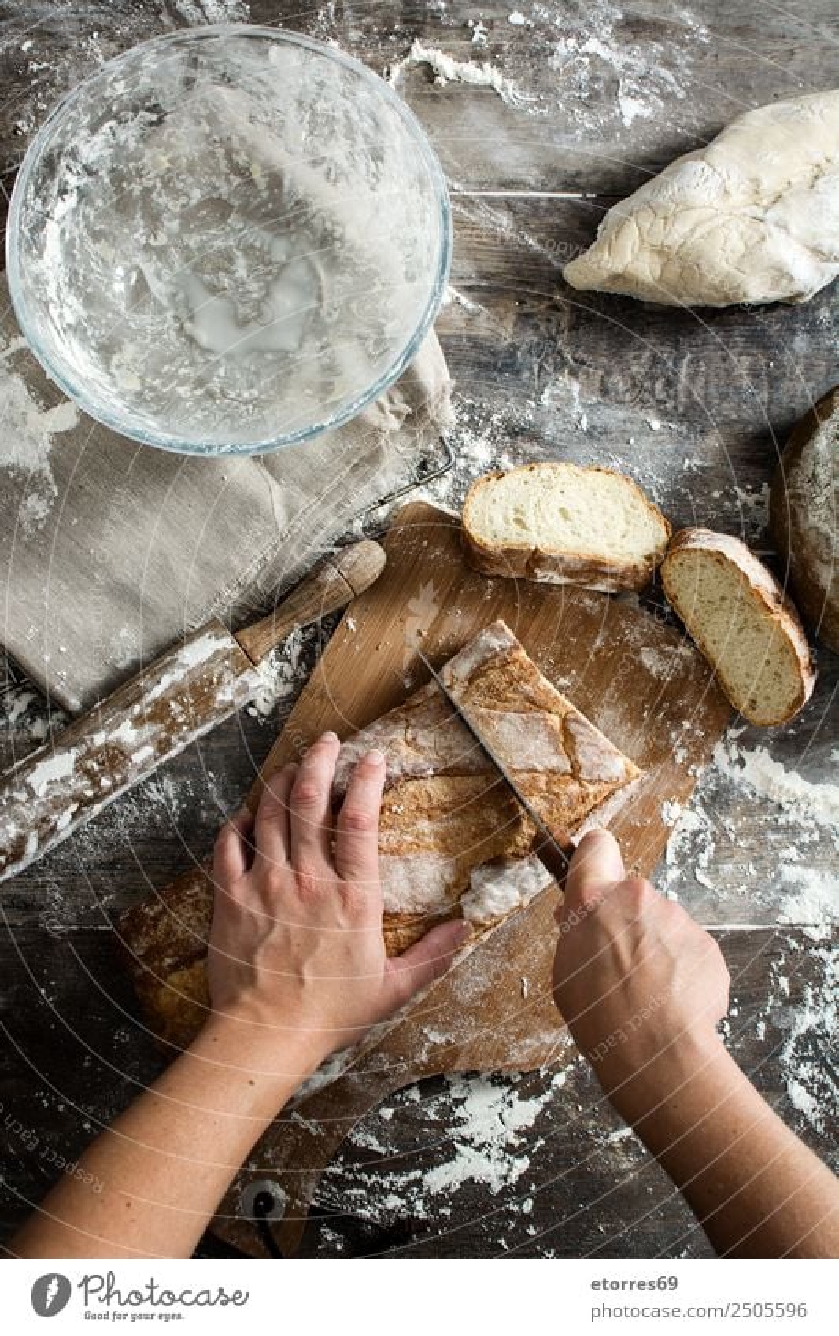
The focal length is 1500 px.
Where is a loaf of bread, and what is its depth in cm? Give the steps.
Location: (425, 820)
Edges: (142, 995), (586, 721)
Size in the image = sqrt((586 - 142)^2 + (995 - 721)^2) = 522 px
True size ≈ 28.7 cm
Depth = focal length * true size / size in the image = 1500 * 28.7 / 522 = 82.5 cm
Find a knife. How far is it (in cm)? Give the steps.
Location: (543, 833)
Edges: (419, 649), (565, 872)
Size in the image = sqrt((565 - 419)^2 + (872 - 649)^2) = 267 px
True size ≈ 14.3 cm
Depth = focal length * true size / size in the image = 1500 * 14.3 / 267 = 80.3 cm
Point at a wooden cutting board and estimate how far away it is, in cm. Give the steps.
Location: (512, 955)
Edges: (285, 1251), (556, 590)
Size in the image = sqrt((556 - 285)^2 + (1251 - 590)^2) = 714 px
True size ≈ 41.0 cm
Depth = focal length * true size / size in the image = 1500 * 41.0 / 714 = 86.1 cm
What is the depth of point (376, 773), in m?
0.815
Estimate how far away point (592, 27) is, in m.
0.879
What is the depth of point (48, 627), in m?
0.839
